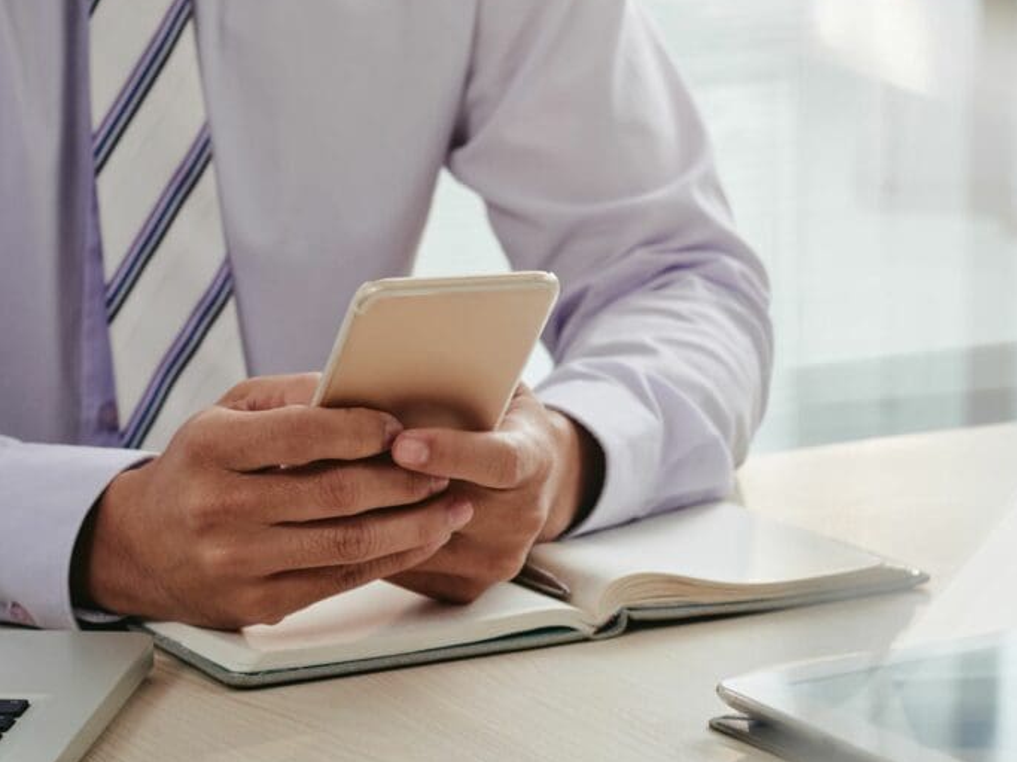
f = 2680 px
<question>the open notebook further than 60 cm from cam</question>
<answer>yes</answer>
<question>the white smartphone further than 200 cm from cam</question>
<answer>no</answer>
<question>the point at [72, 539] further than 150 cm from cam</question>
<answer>no</answer>
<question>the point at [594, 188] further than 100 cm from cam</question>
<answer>yes</answer>
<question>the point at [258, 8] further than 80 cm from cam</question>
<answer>yes</answer>
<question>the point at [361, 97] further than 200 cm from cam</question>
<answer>no</answer>
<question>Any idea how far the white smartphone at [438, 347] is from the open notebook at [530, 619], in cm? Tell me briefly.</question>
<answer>approx 10.7 cm</answer>
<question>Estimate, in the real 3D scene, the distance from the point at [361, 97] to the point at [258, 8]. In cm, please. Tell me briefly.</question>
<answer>It comes to 7.2 cm.</answer>
